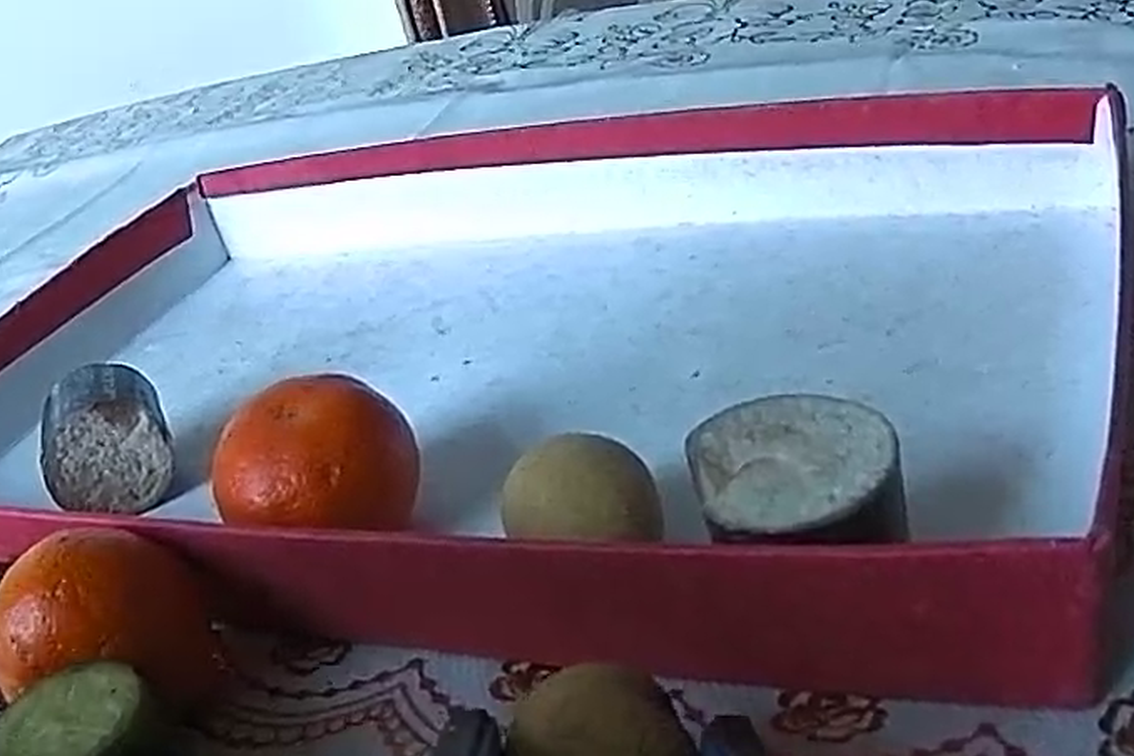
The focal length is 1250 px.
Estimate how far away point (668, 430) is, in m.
0.271
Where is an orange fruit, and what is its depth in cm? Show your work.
Pixel: (313, 445)
Edges: (217, 447), (419, 453)
Size in the image = √((419 − 217)² + (453 − 447)²) = 202 px
True size ≈ 4.2 cm
Distance from the camera = focal length × true size / size in the image = 1250 × 4.2 / 202 = 26.0 cm
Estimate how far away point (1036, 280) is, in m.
0.289
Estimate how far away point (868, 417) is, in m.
0.198
